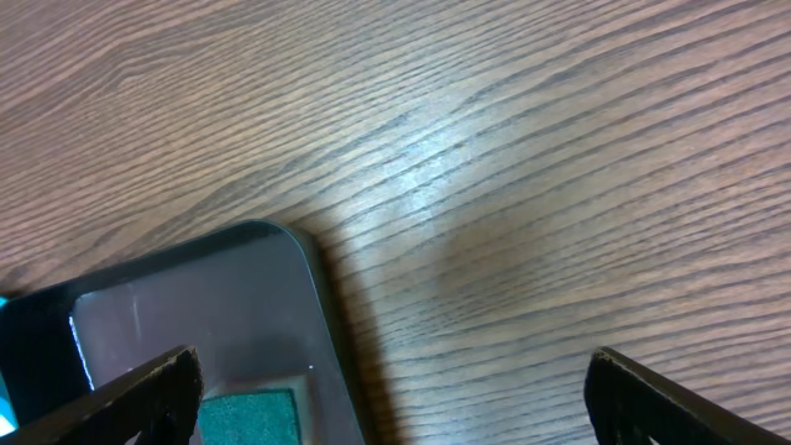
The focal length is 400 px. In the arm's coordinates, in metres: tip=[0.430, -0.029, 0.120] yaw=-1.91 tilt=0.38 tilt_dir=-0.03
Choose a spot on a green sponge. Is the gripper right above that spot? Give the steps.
Green sponge: pixel (242, 419)
Spot straight below the gripper: (421, 269)
Gap right in the image ≈ -0.091 m
Gap up in the image ≈ -0.078 m
Image right, in the arm's axes = (cos(yaw), sin(yaw)) = (cos(-1.91), sin(-1.91)) = (-0.333, -0.943)
Image up, in the arm's axes = (-sin(yaw), cos(yaw)) = (0.943, -0.333)
Move = gap right × image right + gap up × image up = -0.091 × (-0.333, -0.943) + (-0.078) × (0.943, -0.333) = (-0.043, 0.112) m
Goal = tip + move = (0.430, -0.029) + (-0.043, 0.112) = (0.387, 0.083) m
Distance to move = √((-0.043)² + 0.112²) = 0.120 m
Lined up (within 0.02 m)? 0.120 ≥ 0.02, so no
